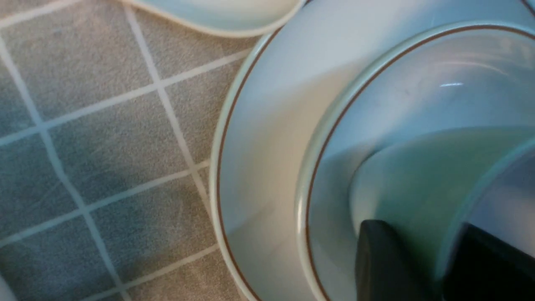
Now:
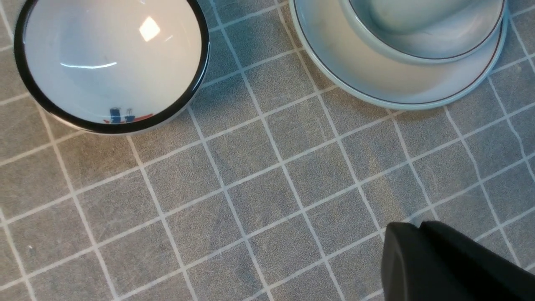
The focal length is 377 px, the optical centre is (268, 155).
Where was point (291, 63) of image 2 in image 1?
[215, 269]
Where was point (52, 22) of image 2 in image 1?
out of view
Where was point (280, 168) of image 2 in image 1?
out of view
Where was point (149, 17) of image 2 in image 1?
out of view
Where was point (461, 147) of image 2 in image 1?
out of view
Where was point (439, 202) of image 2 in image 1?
out of view
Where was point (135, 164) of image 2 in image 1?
out of view
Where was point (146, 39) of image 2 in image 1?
out of view
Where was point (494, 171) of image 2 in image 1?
out of view
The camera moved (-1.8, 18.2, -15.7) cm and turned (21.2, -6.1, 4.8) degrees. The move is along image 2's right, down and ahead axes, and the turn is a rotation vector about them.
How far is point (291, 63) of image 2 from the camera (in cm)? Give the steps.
Same point in image 1: (215, 269)
Lens distortion: small
Without the rotation = (215, 269) rotated by (-21.2, 6.1, -4.8) degrees = (267, 451)
Disparity in y = 451 - 63 = 388 px
Pixels from centre = 451 - 155 = 296 px
Depth = (focal length * move down - pixels from centre * move ahead) / disparity = (377 * 18.2 - 296 * (-15.7)) / 388 = (6861.4 - (-4647.2)) / 388 = 11508.6 / 388 = 29.7 cm
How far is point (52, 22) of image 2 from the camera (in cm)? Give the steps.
Same point in image 1: out of view, so can't triangulate
Depth ≈ 23.7 cm
